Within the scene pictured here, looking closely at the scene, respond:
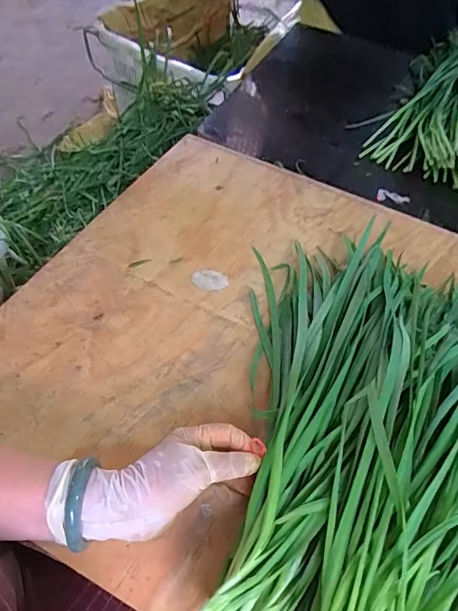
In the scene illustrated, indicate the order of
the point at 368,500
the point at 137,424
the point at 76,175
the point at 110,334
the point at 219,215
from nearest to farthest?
the point at 368,500
the point at 137,424
the point at 110,334
the point at 219,215
the point at 76,175

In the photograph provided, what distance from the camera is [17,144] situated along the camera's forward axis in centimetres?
158.0

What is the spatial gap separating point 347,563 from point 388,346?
0.21 meters

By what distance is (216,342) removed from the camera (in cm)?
49.2

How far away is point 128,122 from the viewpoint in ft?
4.02

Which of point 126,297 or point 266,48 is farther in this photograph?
point 266,48

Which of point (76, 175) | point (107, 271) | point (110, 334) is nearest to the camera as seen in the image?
point (110, 334)

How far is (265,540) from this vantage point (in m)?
0.26

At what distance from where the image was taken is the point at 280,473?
30.7 centimetres

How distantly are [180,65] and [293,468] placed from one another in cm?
115.1

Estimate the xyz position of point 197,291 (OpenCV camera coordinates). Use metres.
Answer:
(-0.041, -0.005, 0.543)

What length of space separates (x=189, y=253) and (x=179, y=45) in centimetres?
135.6

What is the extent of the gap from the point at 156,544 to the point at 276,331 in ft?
0.87

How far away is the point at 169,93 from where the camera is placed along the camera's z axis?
1.21 meters

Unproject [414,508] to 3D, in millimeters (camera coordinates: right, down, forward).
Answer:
(128, 144, 281)

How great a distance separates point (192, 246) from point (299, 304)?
6.94 inches

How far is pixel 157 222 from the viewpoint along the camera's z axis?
618 mm

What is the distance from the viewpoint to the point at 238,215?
64.3 centimetres

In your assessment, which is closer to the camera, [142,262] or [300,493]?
[300,493]

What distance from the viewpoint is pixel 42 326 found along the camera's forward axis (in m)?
0.48

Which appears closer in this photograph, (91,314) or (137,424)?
(137,424)

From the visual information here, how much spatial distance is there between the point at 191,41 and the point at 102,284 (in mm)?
1504

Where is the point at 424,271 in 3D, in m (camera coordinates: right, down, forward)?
(0.246, -0.029, 0.592)
